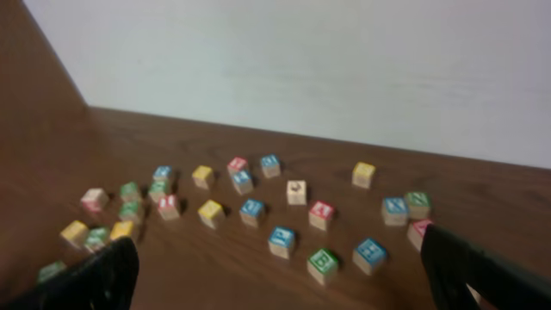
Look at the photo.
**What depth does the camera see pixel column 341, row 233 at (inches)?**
17.2in

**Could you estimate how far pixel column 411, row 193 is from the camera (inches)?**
17.5in

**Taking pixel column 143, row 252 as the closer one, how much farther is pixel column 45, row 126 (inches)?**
15.8in

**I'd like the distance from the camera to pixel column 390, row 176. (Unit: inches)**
20.4in

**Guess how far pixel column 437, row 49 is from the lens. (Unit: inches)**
17.5in

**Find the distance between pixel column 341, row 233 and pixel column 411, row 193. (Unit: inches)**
5.1in

